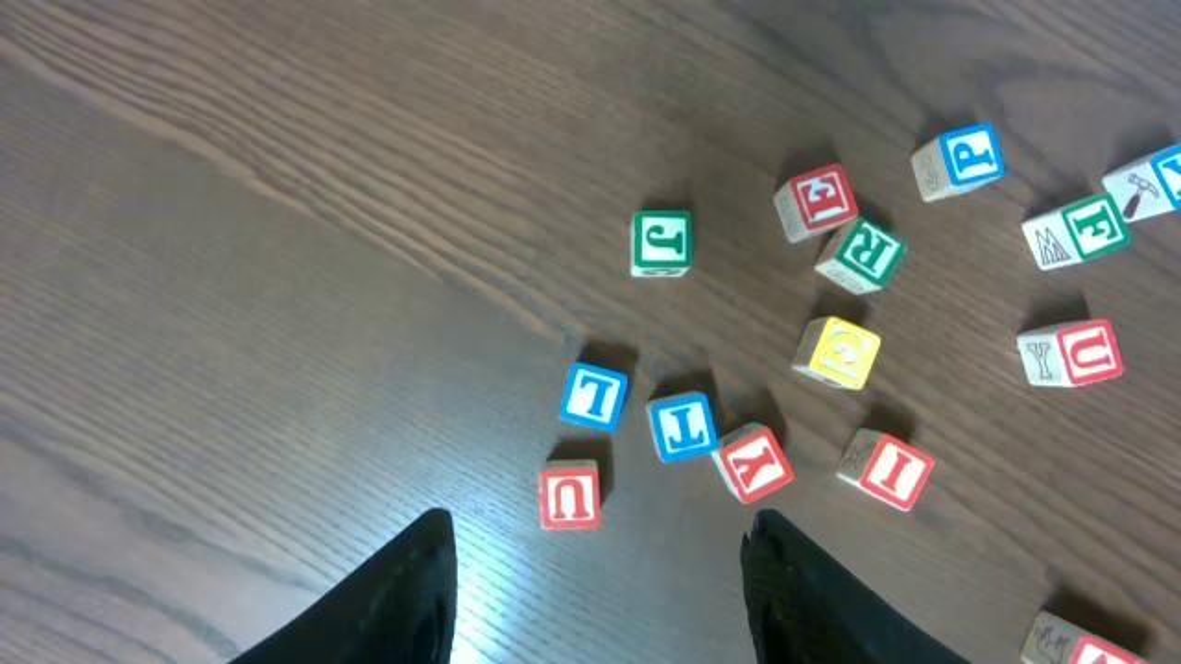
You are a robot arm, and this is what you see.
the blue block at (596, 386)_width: 3.0 centimeters
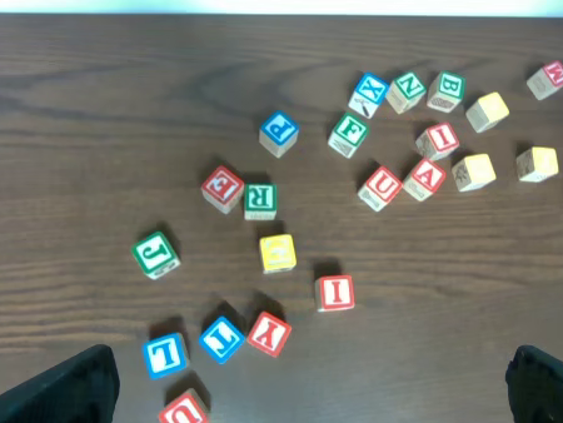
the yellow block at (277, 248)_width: 3.0 centimeters
